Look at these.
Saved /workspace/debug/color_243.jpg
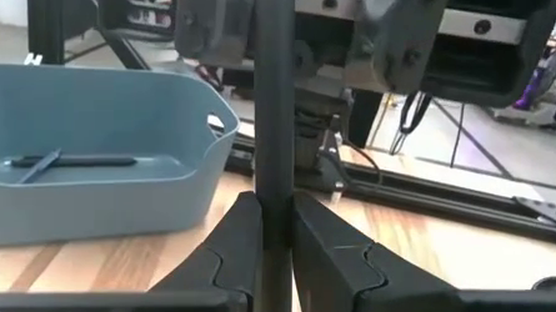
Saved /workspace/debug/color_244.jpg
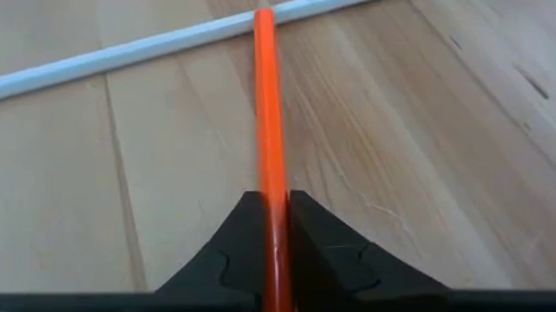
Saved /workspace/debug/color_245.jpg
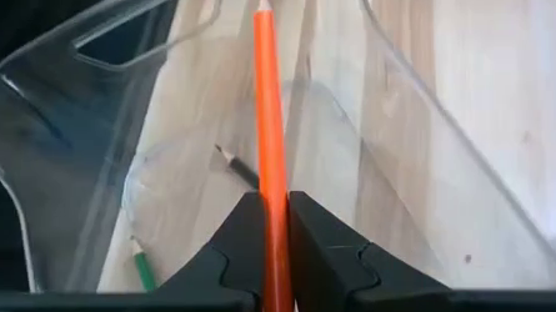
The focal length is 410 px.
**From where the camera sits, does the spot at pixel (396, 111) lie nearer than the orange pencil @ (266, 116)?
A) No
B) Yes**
A

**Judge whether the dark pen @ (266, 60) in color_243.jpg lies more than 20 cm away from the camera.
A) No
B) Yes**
A

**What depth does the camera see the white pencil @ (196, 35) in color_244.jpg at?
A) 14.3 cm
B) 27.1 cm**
A

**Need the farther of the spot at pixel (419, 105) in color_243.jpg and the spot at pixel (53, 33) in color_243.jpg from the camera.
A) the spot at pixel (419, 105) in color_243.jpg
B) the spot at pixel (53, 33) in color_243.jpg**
A

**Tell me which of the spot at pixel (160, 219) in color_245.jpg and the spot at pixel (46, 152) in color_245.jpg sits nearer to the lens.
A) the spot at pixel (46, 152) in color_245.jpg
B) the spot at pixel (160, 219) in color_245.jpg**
A

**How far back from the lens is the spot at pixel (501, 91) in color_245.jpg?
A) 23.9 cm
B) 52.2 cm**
A

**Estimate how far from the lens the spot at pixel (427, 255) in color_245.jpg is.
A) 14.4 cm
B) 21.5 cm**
B

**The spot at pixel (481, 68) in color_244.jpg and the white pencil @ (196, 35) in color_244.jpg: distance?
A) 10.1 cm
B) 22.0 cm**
A

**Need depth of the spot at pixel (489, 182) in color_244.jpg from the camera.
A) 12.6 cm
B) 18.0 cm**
A

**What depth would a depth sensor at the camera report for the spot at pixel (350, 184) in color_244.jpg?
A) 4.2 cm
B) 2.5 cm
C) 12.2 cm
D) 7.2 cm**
C

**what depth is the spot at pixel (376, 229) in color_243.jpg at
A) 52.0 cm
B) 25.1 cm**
A

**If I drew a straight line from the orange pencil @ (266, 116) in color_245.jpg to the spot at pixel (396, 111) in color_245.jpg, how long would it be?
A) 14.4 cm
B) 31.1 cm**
A

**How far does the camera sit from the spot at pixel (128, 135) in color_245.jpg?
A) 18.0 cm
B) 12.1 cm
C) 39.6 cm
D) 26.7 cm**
D

